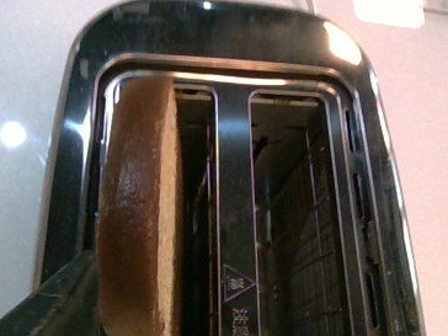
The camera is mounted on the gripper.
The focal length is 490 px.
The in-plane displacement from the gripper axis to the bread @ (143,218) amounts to 3.8 centimeters left and 2.2 centimeters down.
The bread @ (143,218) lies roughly 6.4 centimeters from the fingertips.
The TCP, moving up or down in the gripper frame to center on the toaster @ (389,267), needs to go 8.5 centimeters down.
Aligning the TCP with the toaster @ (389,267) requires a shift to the right.
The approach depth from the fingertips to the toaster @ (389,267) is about 9.5 centimeters.
